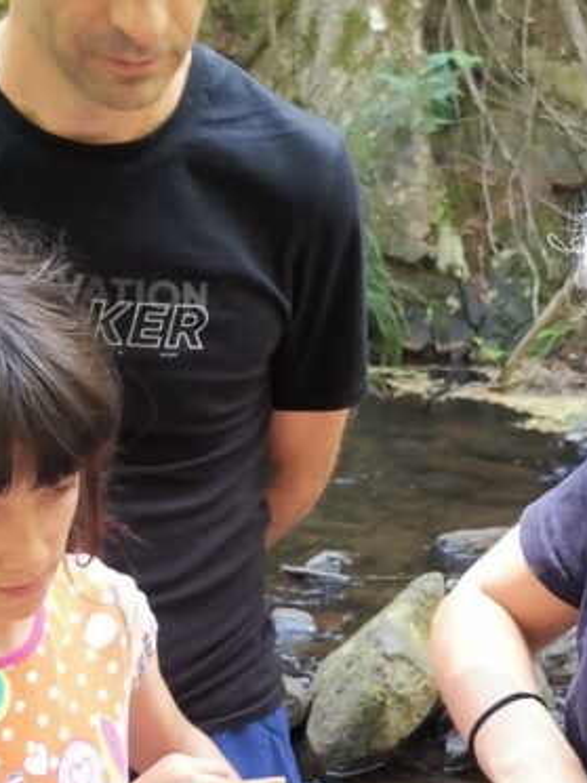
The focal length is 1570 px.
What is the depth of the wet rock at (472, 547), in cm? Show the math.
Endpoints: (439, 567), (507, 526)
Physical span: about 20.2 cm
Span in the image = sqrt((507 - 439)^2 + (567 - 526)^2) = 79 px
Depth = focal length * physical span / span in the image = 1570 * 20.2 / 79 = 401.4 cm
